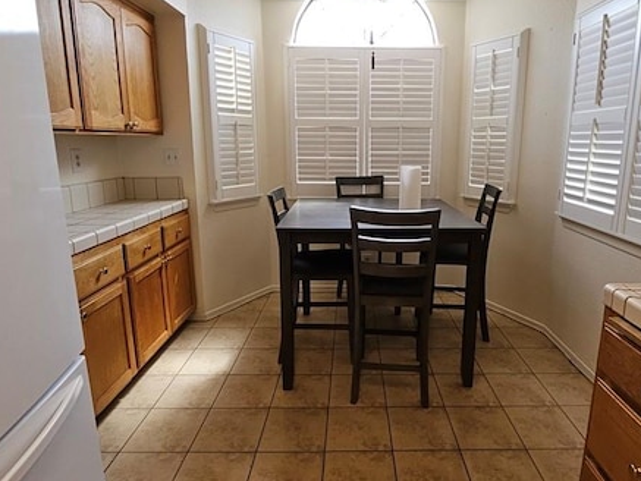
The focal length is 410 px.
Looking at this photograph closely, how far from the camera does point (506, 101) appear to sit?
283cm

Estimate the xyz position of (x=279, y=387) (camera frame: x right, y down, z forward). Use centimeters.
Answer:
(-21, 80, 232)

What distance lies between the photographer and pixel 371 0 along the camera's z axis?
3199 millimetres

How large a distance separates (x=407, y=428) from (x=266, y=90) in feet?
8.86

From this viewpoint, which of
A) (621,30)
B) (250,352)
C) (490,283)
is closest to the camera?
(621,30)

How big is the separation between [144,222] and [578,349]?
259 cm

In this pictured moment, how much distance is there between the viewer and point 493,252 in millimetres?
3144

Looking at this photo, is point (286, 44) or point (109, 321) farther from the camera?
point (286, 44)

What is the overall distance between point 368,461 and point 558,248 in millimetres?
1747

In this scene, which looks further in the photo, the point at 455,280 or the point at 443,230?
the point at 455,280

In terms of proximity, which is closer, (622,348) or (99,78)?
(622,348)

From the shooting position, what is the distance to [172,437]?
1992mm

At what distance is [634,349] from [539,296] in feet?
6.25

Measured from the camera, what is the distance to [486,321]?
8.88 ft

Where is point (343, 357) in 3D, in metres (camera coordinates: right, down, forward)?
(0.16, 0.73, 2.62)

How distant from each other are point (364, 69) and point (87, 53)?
197 centimetres

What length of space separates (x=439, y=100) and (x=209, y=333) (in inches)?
99.5

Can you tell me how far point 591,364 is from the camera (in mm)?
2182

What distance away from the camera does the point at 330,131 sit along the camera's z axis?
3409 millimetres

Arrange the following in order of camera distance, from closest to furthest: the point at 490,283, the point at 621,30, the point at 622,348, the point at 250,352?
the point at 622,348 → the point at 621,30 → the point at 250,352 → the point at 490,283

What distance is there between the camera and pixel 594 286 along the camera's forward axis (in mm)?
2145

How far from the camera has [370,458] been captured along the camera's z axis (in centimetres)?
178

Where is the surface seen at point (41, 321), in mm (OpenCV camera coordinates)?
(-688, 200, 1115)
